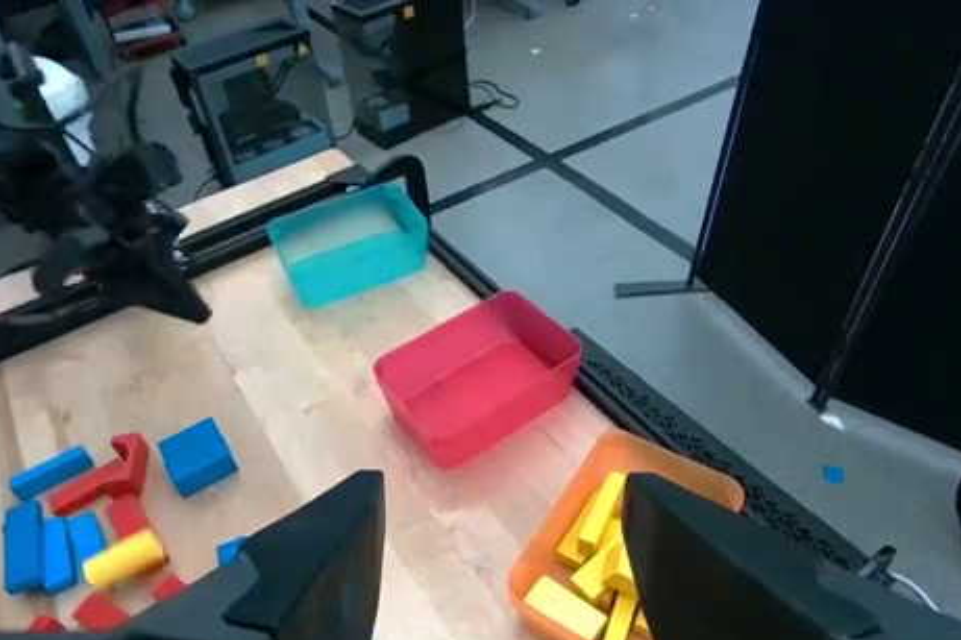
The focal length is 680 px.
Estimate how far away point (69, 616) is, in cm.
59.6
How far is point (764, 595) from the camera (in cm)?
7.0
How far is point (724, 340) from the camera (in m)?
1.880
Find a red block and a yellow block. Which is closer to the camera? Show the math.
Red block: pixel (92, 611), depth ≈ 58.0 cm
Yellow block: pixel (563, 607), depth ≈ 52.3 cm
Compare the depths: 52.3 < 58.0
Answer: yellow block
